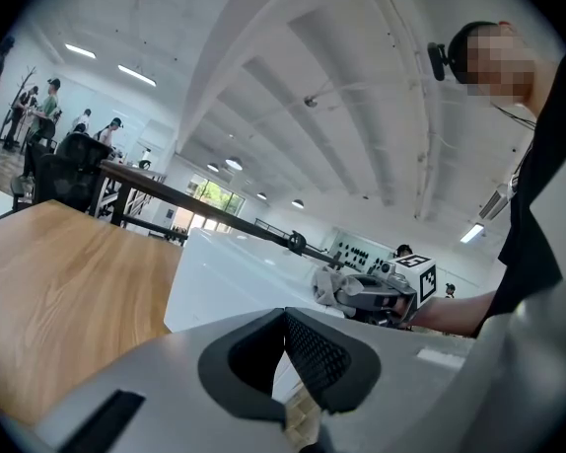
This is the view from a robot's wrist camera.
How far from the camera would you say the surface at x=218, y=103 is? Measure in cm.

~308.6 cm

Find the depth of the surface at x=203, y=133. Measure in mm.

~4542 mm

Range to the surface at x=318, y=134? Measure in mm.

~3335 mm

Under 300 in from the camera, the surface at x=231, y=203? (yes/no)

Yes

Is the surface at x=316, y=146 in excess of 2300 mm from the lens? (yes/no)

Yes

